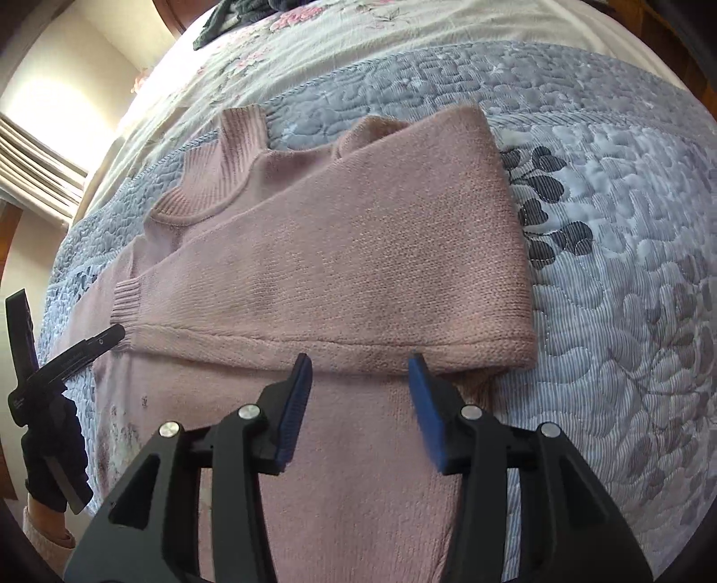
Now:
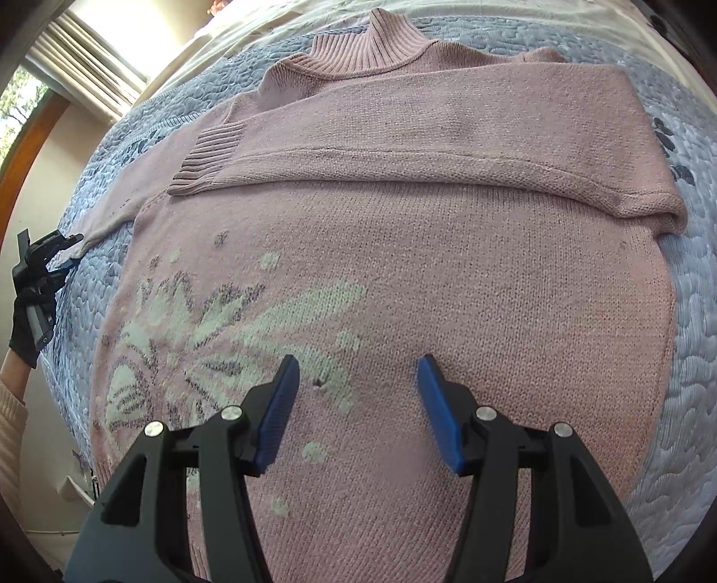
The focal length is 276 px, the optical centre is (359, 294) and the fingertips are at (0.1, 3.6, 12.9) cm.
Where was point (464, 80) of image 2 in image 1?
[274, 214]
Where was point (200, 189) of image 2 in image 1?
[125, 349]
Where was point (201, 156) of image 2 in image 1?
[120, 314]
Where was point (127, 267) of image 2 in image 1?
[98, 409]
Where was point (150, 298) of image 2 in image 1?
[118, 439]
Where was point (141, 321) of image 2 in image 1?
[118, 455]
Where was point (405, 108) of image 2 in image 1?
[228, 271]
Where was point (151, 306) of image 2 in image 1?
[120, 445]
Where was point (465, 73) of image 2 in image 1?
[276, 204]
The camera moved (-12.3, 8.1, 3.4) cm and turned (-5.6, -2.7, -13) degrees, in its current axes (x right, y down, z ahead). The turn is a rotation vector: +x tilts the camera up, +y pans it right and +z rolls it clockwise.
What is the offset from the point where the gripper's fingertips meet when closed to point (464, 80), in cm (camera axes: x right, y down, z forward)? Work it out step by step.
Same point in image 1: (274, 214)
Lens distortion: too large to triangulate
Depth by eye ≈ 15.8 cm
Right of the camera ≈ 8.4 cm
Down from the camera ≈ -17.1 cm
Offset = (right, down, depth) - fingertips = (8.4, -17.1, 15.8) - (0.1, 3.6, 12.9) = (8.3, -20.7, 2.9) cm
Is that point where the fingertips would close? no
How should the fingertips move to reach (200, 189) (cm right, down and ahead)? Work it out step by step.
Same point in image 1: (125, 349)
Lens distortion: too large to triangulate
Depth by eye ≈ 21.5 cm
Right of the camera ≈ -15.0 cm
Down from the camera ≈ -10.0 cm
Offset = (right, down, depth) - fingertips = (-15.0, -10.0, 21.5) - (0.1, 3.6, 12.9) = (-15.1, -13.6, 8.6) cm
Is that point where the fingertips would close? no
